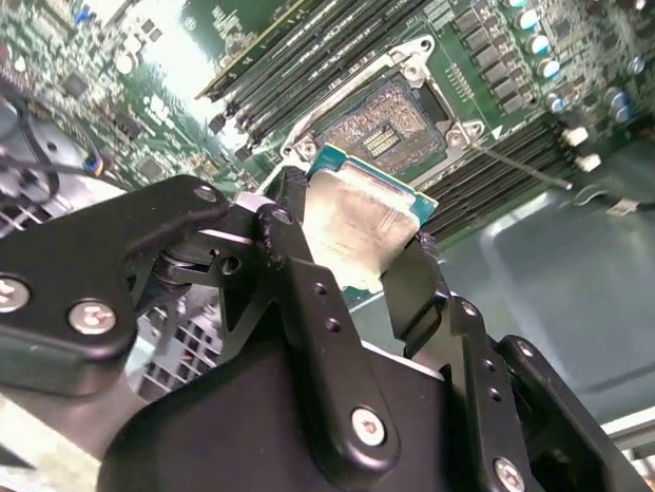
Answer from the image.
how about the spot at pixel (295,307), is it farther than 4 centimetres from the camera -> yes
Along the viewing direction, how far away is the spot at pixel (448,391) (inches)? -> The spot at pixel (448,391) has a depth from the camera of 3.5 inches.
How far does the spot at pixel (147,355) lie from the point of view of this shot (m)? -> Seen from the camera, the spot at pixel (147,355) lies at a depth of 0.230 metres.
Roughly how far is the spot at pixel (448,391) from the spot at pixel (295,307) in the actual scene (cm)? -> The segment joining the spot at pixel (448,391) and the spot at pixel (295,307) has a length of 3.9 centimetres.
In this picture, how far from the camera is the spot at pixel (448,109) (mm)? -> Along the camera's viewing axis, the spot at pixel (448,109) is 231 millimetres out.
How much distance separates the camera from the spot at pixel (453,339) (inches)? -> The distance between the lens and the spot at pixel (453,339) is 4.1 inches.
